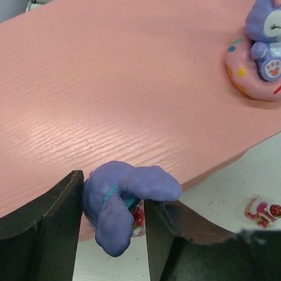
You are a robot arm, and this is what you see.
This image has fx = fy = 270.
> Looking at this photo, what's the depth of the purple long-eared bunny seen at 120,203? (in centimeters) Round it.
11
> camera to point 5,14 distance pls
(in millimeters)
610
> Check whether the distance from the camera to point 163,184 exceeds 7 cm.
Yes
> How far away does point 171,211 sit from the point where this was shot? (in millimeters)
91
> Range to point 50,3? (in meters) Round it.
0.21
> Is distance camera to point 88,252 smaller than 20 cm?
No
